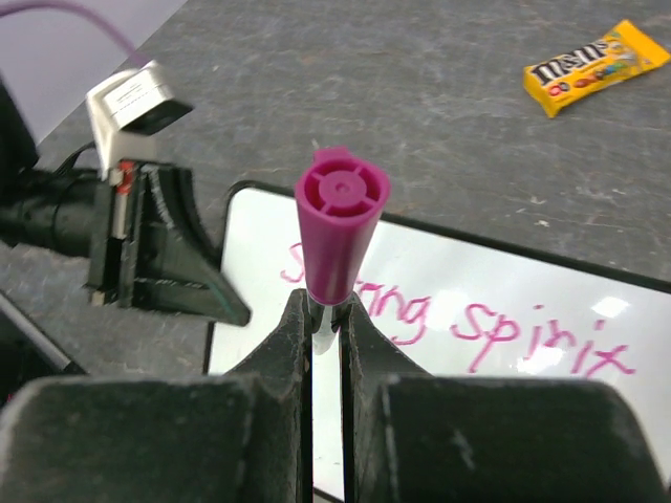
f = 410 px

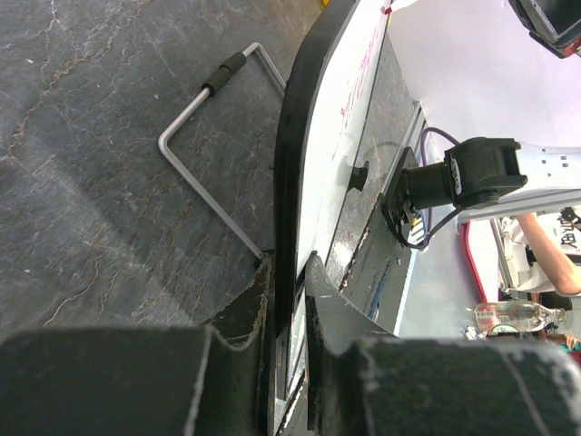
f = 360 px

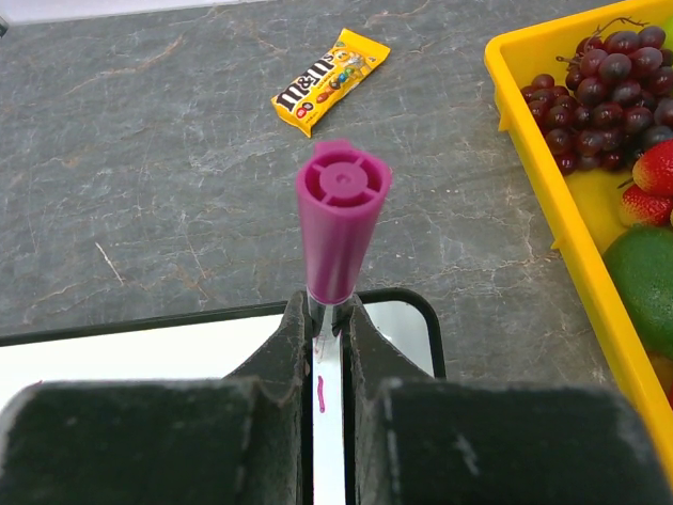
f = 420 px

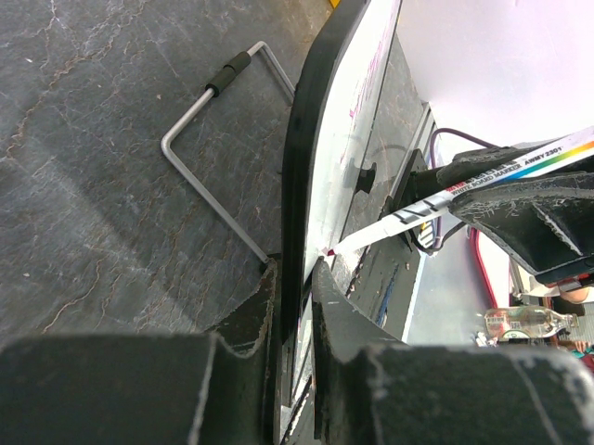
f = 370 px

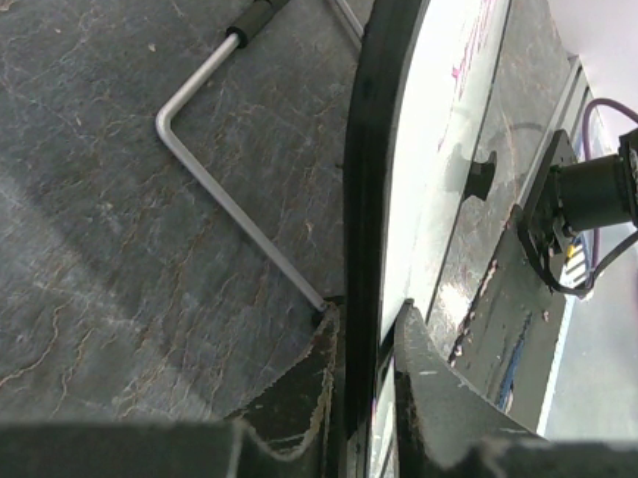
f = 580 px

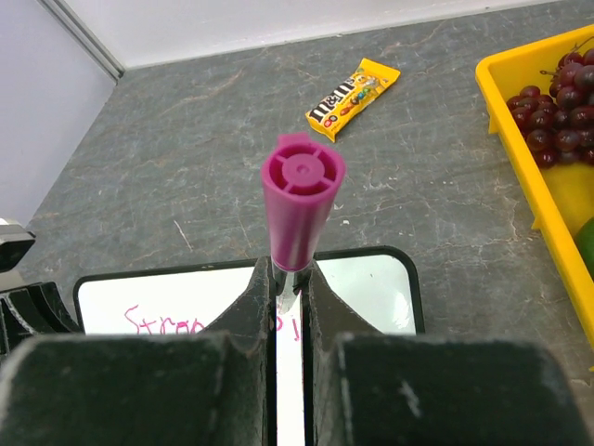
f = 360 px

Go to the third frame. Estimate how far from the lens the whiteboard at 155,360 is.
223 mm.
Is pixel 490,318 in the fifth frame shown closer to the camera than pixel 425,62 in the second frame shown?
Yep.
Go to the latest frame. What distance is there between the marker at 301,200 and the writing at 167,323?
275 mm.
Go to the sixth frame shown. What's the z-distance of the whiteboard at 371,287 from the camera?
237 mm.
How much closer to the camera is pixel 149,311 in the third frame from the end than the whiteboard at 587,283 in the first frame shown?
31 mm.
